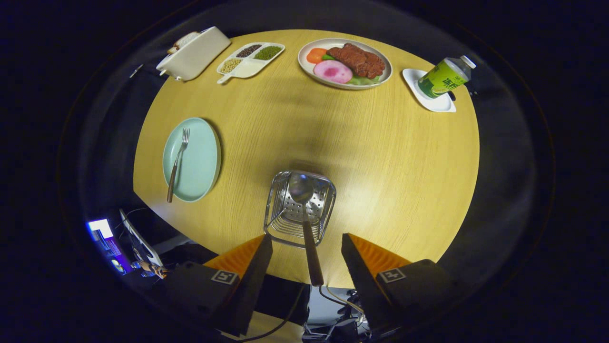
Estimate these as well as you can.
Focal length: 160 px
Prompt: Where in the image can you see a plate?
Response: (201, 162)

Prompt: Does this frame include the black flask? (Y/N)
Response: N.

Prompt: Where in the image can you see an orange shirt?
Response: There isn't an orange shirt in this view.

